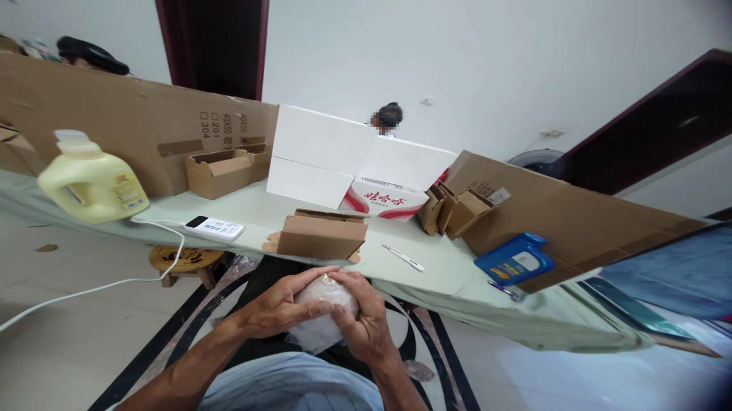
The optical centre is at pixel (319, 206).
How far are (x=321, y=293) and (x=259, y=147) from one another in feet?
2.92

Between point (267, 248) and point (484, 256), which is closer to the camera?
point (267, 248)

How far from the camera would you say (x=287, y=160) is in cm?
68.8

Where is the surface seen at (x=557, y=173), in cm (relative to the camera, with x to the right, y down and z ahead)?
(219.9, -40.6, 166.8)

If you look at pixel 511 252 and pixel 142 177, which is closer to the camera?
pixel 142 177

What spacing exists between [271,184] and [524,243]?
93.8cm

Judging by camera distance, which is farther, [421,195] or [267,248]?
[421,195]

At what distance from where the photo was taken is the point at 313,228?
16.83 inches

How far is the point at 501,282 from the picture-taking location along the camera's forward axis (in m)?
0.63

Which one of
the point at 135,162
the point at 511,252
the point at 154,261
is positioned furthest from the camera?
the point at 154,261

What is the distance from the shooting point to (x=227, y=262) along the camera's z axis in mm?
949

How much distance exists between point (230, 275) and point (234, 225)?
55.8cm

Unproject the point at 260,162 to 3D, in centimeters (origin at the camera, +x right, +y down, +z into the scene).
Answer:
(-27.5, -27.1, 82.7)

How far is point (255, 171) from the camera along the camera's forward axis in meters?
0.83

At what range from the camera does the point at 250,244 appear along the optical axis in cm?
67.8

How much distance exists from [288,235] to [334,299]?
23.5 cm

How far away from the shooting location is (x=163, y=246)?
746mm

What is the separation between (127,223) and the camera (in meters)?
0.57

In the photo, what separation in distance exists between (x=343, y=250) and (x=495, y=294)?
0.55 metres

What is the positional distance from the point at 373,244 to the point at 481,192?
634 millimetres

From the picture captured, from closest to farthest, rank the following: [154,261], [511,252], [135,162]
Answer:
[135,162] < [511,252] < [154,261]

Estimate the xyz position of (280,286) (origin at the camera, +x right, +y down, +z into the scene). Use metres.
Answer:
(-0.051, 0.135, 0.231)

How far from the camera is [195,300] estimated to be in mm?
792
